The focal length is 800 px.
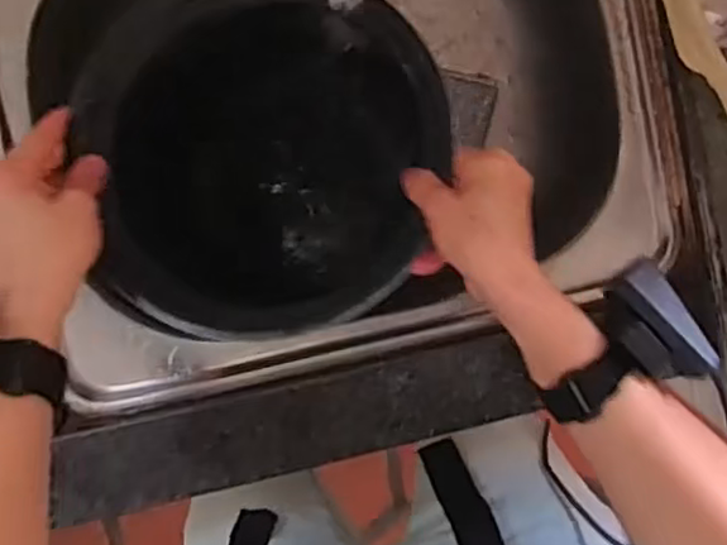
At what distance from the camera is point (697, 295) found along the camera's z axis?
1.955 ft

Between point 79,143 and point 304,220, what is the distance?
20.8cm

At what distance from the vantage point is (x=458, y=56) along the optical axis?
737mm

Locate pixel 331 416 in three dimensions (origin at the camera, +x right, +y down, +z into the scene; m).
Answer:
(-0.019, 0.100, 0.606)

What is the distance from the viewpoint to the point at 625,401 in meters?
0.425

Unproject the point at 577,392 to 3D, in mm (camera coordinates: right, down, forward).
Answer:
(116, 64, 432)

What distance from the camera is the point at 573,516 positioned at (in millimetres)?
597

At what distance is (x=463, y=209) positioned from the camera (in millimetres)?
458

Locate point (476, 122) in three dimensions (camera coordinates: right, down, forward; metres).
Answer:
(0.106, -0.142, 0.734)

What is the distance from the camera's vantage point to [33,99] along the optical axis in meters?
0.598

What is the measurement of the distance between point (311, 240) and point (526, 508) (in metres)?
0.267

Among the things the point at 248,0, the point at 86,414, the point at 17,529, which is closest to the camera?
the point at 17,529

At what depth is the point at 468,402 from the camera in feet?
1.997

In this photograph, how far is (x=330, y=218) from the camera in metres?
0.678

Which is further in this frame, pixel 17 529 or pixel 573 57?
pixel 573 57

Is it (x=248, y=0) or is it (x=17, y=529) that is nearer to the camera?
(x=17, y=529)

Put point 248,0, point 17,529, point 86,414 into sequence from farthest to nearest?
point 86,414
point 248,0
point 17,529

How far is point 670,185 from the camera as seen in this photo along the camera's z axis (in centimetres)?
60.4

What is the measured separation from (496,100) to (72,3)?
1.197 ft

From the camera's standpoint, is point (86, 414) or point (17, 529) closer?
point (17, 529)

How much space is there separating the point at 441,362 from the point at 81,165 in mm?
281

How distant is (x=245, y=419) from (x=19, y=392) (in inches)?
7.64

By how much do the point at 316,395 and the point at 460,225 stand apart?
0.206 meters
